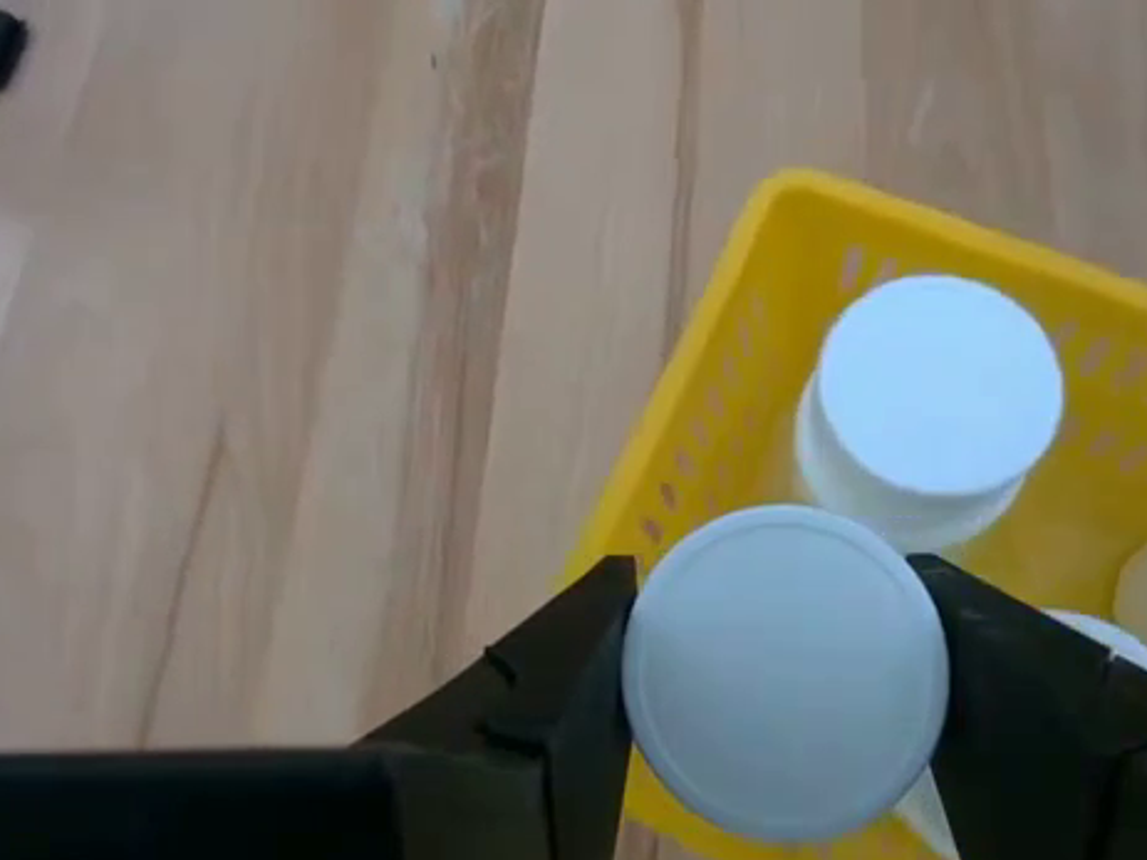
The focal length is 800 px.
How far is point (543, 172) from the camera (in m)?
0.22
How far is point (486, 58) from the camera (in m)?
0.23
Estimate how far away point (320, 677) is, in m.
0.18
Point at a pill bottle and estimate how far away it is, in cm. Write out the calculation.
Pixel: (784, 670)
Opposite edges: (775, 505), (795, 844)
Apparent span = sqrt((795 - 775)^2 + (844 - 505)^2) = 340 px
Actual span ≈ 3.6 cm
Distance from the camera = focal length * actual span / apparent span = 800 * 3.6 / 340 = 8.5 cm
